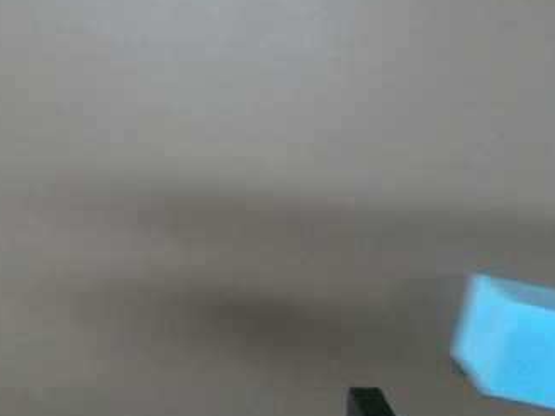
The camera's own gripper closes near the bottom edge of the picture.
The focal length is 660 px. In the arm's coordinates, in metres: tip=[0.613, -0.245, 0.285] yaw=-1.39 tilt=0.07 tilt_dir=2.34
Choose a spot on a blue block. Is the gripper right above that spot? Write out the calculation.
Blue block: pixel (528, 345)
Where the gripper would land: (208, 185)
Offset right in the image ≈ 0.197 m
Offset up in the image ≈ -0.093 m
Image right, in the arm's axes = (cos(yaw), sin(yaw)) = (cos(-1.39), sin(-1.39)) = (0.180, -0.984)
Image up, in the arm's axes = (-sin(yaw), cos(yaw)) = (0.984, 0.180)
Move = offset right * image right + offset up * image up = 0.197 * (0.180, -0.984) + (-0.093) * (0.984, 0.180) = (-0.056, -0.211) m
New position = tip + move = (0.613, -0.245) + (-0.056, -0.211) = (0.557, -0.456) m
Length of the move = sqrt((-0.056)^2 + (-0.211)^2) = 0.218 m
Lined up (within 0.02 m)? 0.218 >= 0.02, so no
